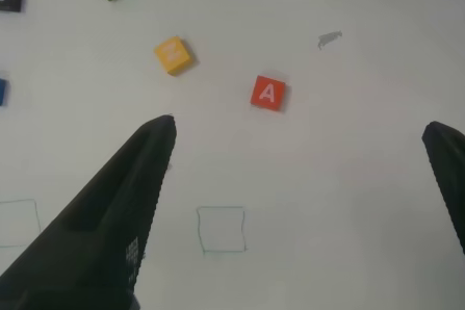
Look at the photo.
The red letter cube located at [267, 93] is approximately 3.0 cm in width.
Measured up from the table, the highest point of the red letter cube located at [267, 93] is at 1.6 cm.
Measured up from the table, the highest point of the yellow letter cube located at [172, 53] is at 1.6 cm.
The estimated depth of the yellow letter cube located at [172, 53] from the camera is 35.1 cm.
